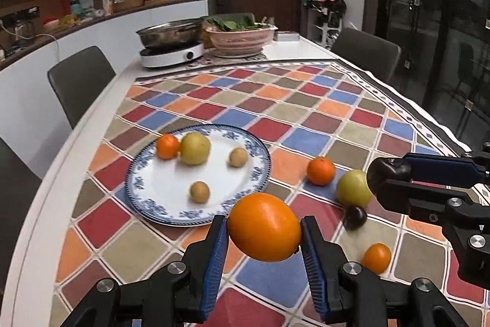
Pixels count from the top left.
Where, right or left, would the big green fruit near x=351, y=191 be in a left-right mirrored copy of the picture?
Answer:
left
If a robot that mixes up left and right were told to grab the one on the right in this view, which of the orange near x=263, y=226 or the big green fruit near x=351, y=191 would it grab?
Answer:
the orange
